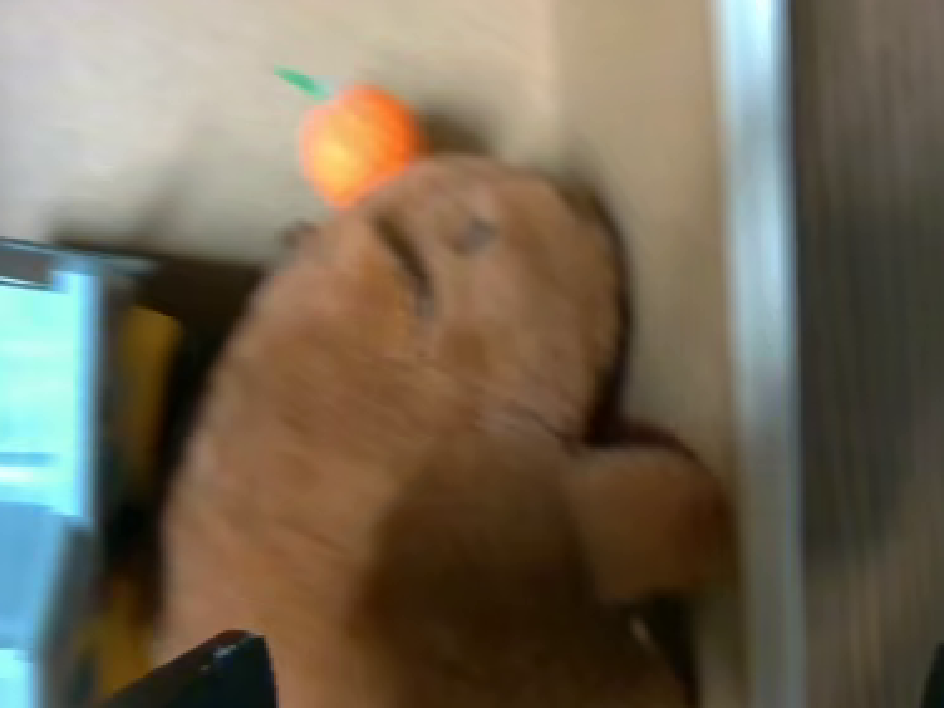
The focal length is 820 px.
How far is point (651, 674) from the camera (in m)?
0.134
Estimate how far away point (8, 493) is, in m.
0.114
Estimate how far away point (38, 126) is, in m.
0.158
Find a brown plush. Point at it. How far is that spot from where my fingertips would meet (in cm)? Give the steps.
Where the fingertips would meet: pixel (586, 702), depth: about 9.5 cm
Brown plush: pixel (407, 531), depth: about 12.1 cm
Forward = object depth - fingertip depth = 12.1 - 9.5 = 2.6 cm
Right of the fingertips: about -2.6 cm
Down from the fingertips: about -1.6 cm
Total distance = sqrt(forward^2 + right^2 + down^2) = sqrt(2.6^2 + (-2.6)^2 + (-1.6)^2) = 4.0 cm
